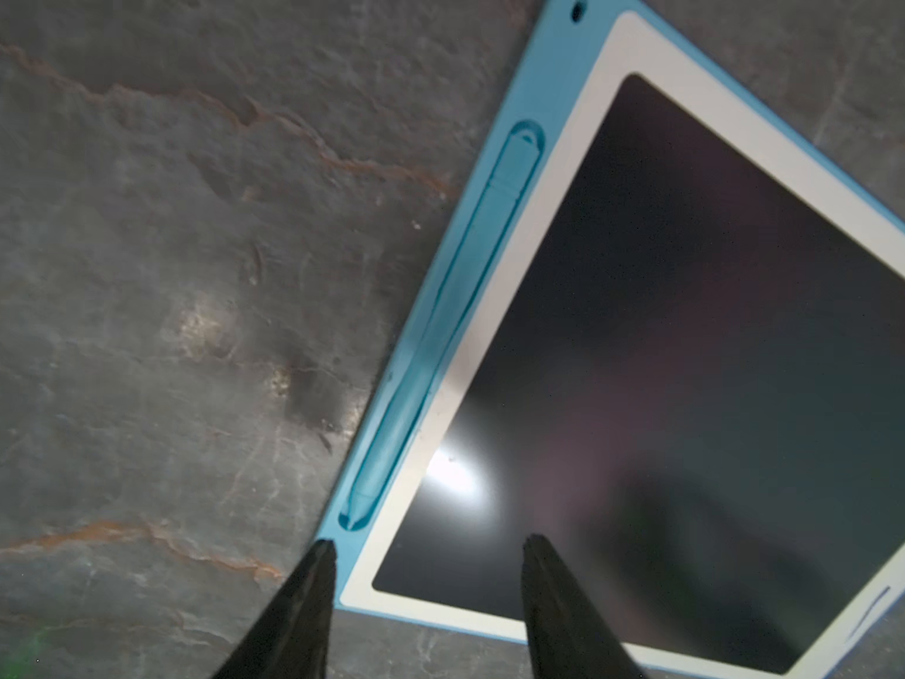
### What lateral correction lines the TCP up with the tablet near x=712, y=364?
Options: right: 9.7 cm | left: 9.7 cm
right: 9.7 cm

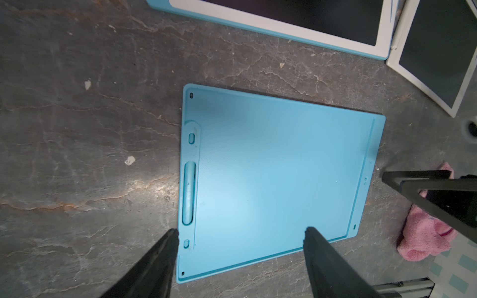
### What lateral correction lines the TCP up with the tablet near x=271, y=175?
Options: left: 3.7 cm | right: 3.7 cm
right: 3.7 cm

